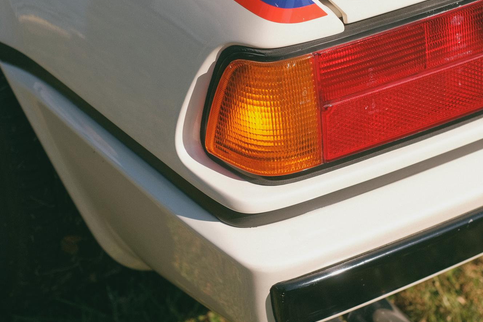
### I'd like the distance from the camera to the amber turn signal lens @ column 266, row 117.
108.7 cm

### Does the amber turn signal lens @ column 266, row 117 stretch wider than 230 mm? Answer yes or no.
No

